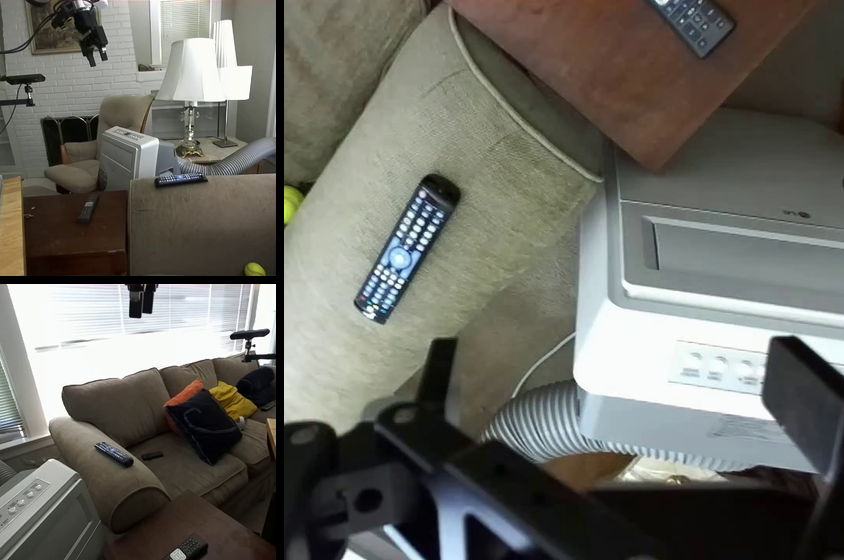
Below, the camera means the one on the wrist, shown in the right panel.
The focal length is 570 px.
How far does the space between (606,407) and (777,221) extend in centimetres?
30.2

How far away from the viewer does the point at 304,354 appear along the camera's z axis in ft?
2.456

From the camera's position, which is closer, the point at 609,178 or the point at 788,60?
the point at 609,178

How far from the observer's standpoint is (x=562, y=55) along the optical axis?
0.690 meters

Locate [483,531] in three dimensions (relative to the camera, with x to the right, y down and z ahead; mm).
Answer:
(-14, 44, 99)

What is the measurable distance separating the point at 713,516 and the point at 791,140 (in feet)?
3.504

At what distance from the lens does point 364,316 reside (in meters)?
0.706

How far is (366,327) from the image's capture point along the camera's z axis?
718 mm

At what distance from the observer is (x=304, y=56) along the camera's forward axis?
81.4cm

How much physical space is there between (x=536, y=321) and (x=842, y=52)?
0.924 metres

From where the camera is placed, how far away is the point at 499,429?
1.002m

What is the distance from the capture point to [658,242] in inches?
25.49

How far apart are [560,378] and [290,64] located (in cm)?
112.4

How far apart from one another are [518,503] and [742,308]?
21.16 inches

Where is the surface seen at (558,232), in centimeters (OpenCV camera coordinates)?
(-0.8, -5.8, 71.2)

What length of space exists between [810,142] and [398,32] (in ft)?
2.341

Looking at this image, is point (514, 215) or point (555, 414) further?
point (555, 414)

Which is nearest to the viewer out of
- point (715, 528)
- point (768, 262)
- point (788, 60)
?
point (715, 528)

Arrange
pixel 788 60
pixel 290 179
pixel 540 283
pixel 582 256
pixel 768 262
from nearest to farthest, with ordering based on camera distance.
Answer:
pixel 768 262, pixel 582 256, pixel 290 179, pixel 788 60, pixel 540 283

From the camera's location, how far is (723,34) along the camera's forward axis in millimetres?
667

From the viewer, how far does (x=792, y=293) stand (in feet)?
1.978

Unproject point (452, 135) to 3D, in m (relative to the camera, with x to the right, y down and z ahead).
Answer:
(-0.123, -0.160, 0.624)

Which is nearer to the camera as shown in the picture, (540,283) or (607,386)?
(607,386)
